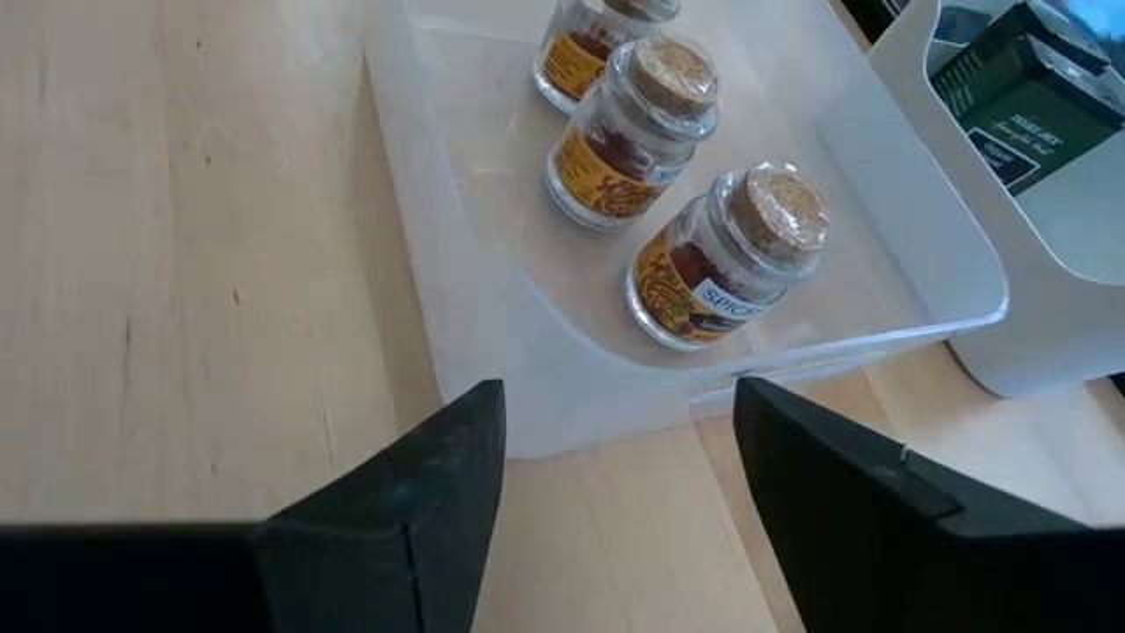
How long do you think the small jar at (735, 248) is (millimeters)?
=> 67 mm
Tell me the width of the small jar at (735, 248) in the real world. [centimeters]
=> 3.8 cm
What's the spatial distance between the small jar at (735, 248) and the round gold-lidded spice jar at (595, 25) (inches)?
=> 4.0 in
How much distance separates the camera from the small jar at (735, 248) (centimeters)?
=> 15.6 cm
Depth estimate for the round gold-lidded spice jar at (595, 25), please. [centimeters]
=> 20.0 cm
